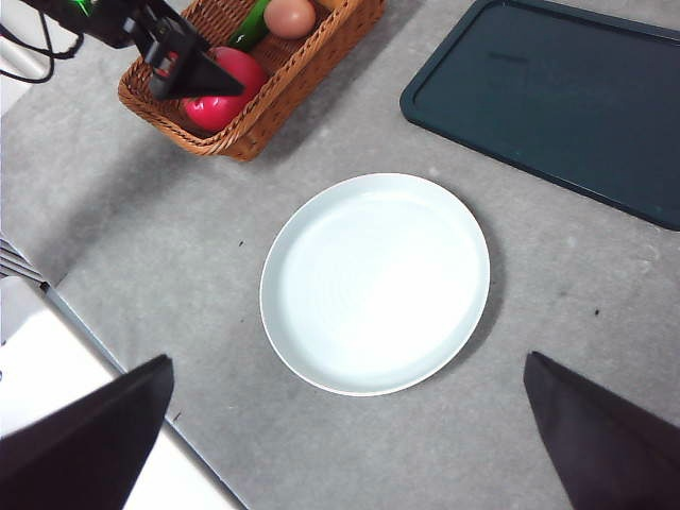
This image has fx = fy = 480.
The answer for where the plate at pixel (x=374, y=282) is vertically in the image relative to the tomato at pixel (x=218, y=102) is down.
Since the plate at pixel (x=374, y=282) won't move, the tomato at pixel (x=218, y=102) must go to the right in the image to meet it.
